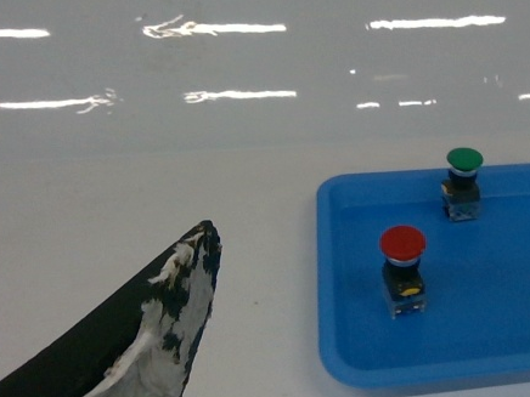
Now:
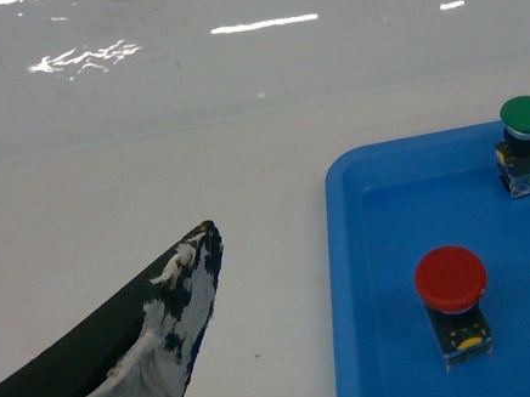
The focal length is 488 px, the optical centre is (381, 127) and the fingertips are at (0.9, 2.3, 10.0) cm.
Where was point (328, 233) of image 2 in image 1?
[318, 225]
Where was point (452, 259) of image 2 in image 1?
[405, 232]
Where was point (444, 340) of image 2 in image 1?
[393, 289]
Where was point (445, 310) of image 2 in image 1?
[397, 262]
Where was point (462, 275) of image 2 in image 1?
[410, 241]
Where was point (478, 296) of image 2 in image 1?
[419, 255]
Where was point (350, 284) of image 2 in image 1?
[332, 255]
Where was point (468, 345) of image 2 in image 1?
[409, 292]
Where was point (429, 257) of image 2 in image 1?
[390, 231]
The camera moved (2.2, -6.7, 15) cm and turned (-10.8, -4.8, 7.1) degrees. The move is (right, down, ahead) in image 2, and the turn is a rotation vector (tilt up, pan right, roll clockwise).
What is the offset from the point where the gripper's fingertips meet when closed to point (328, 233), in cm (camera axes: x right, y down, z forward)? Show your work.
Same point in image 1: (318, 225)
Lens distortion: small
Corrected for the turn = (318, 225) rotated by (10.8, 4.8, -7.1) degrees = (367, 136)
Shift in y = 136 − 233 = -97 px
Pixels from centre = 136 − 127 = 9 px
Depth = (focal length × move down − pixels from centre × move ahead) ÷ shift = (488 × (-6.7) − 9 × 15) ÷ (-97) = (-3269.6 − 135) ÷ (-97) = -3404.6 ÷ (-97) = 35.1 cm
Right of the camera = (x − centre x) × depth ÷ focal length = (328 − 381) × 35.1 ÷ 488 = -3.8 cm
Down from the camera = (y − centre y) × depth ÷ focal length = (233 − 127) × 35.1 ÷ 488 = 7.6 cm
From the fingertips = (right, down, depth) − fingertips = (-3.8, 7.6, 35.1) − (0.9, 2.3, 10.0) = (-4.7, 5.3, 25.1) cm
Between the fingers? no
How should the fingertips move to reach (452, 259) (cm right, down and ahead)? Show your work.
Same point in image 1: (405, 232)
Lens distortion: small
Corrected for the turn = (405, 232) rotated by (10.8, 4.8, -7.1) degrees = (452, 133)
Shift in y = 133 − 259 = -126 px
Pixels from centre = 133 − 127 = 6 px
Depth = (focal length × move down − pixels from centre × move ahead) ÷ shift = (488 × (-6.7) − 6 × 15) ÷ (-126) = (-3269.6 − 90) ÷ (-126) = -3359.6 ÷ (-126) = 26.7 cm
Right of the camera = (x − centre x) × depth ÷ focal length = (452 − 381) × 26.7 ÷ 488 = 3.9 cm
Down from the camera = (y − centre y) × depth ÷ focal length = (259 − 127) × 26.7 ÷ 488 = 7.2 cm
From the fingertips = (right, down, depth) − fingertips = (3.9, 7.2, 26.7) − (0.9, 2.3, 10.0) = (3.0, 4.9, 16.7) cm
Between the fingers? no
